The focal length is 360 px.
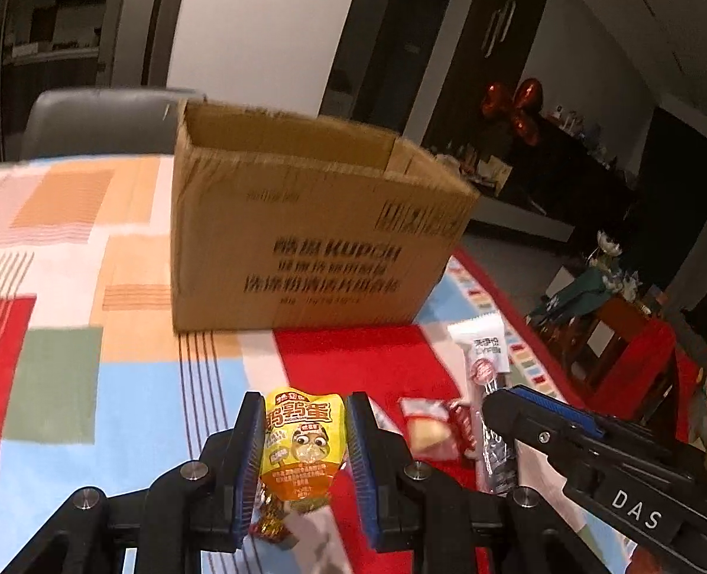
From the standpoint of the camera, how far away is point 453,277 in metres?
0.490

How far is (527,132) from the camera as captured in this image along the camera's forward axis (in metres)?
2.253

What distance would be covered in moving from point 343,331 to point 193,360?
138 millimetres

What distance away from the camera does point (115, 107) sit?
0.500 m

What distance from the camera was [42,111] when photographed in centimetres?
42.5

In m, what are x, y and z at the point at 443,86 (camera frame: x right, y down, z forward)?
(0.663, -1.400, 2.219)

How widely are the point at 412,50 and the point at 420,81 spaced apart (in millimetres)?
360

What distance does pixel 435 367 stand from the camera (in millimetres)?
336

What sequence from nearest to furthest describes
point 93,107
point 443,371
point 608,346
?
point 443,371, point 93,107, point 608,346

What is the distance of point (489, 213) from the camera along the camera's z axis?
8.503ft

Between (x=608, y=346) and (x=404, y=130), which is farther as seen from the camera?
(x=404, y=130)

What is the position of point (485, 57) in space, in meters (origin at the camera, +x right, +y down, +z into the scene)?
(0.987, -1.623, 2.085)

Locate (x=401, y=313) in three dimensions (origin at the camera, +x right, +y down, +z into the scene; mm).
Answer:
(47, 25, 350)

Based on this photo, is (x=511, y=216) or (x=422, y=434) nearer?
(x=422, y=434)

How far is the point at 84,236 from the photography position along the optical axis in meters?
0.314

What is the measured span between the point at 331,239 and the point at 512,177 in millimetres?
3019

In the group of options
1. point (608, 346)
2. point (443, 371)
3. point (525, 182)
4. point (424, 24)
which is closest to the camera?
point (443, 371)

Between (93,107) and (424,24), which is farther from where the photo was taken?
(424,24)

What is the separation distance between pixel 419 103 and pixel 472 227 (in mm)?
1040

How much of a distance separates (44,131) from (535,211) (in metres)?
3.229

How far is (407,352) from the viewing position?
34.0 centimetres

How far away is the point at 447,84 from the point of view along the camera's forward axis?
221.3cm

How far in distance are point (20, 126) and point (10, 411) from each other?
11.625ft
